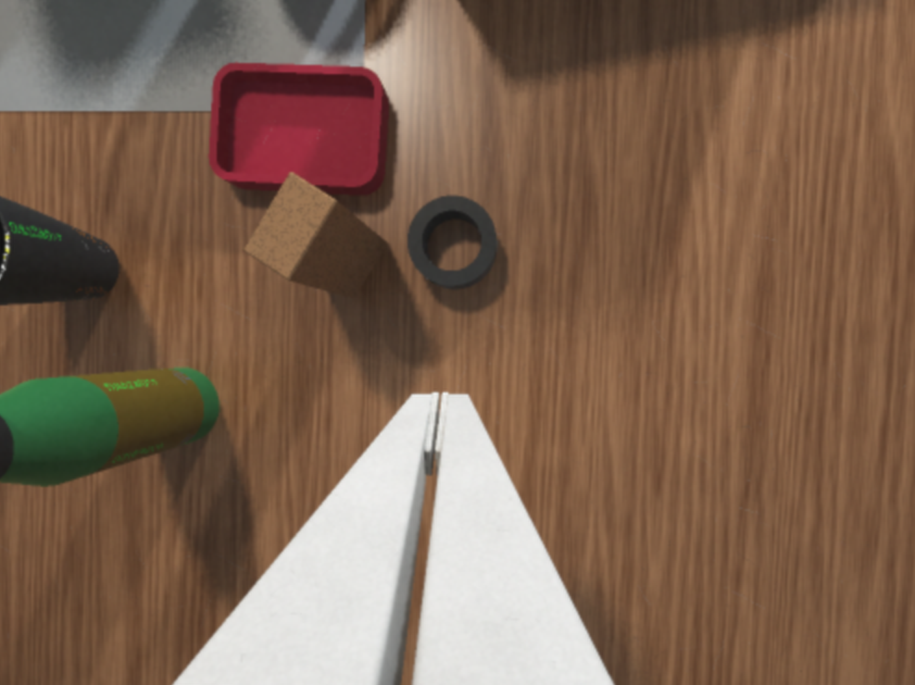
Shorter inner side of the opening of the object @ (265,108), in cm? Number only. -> 5.6
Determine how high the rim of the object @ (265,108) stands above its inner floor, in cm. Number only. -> 1.1
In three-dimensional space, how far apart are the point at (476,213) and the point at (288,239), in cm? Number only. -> 10.2
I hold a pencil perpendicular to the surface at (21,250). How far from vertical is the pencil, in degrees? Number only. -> 86
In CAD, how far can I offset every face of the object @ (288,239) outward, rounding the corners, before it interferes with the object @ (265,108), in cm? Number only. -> 1.5
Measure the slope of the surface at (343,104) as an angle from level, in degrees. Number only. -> 0
